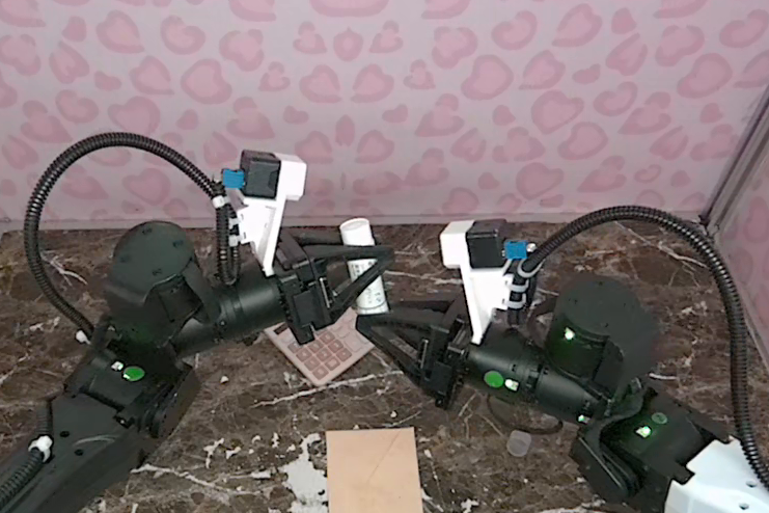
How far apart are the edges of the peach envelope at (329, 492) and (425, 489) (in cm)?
11.6
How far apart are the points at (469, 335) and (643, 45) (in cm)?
65.6
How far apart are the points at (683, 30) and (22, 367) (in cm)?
99.3
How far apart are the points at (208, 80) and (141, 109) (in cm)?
11.1
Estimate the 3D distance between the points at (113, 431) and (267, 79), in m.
0.676
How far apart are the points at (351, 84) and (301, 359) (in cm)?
38.9
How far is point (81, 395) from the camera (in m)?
0.559
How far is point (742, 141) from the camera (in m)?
1.148
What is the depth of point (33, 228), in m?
0.531
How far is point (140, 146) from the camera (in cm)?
56.7
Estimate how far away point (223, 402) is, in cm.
102.6
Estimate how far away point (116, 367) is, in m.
0.584
